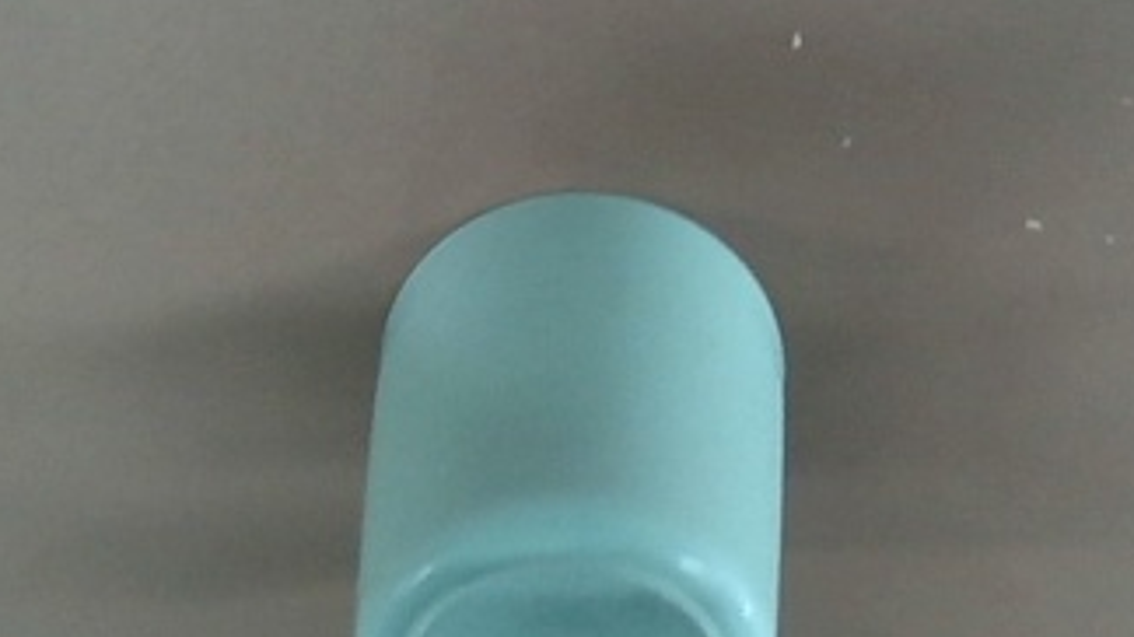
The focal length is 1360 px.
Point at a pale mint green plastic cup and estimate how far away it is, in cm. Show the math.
Position in the image: (579, 400)
Endpoints: (370, 501), (779, 520)
Span in pixels = √((779 - 370)² + (520 - 501)²) = 409 px
True span ≈ 6.0 cm
Distance = focal length · true span / span in pixels = 1360 · 6.0 / 409 = 20.0 cm
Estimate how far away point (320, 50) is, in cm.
22.3
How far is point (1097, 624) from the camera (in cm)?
27.8
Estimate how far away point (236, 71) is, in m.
0.224
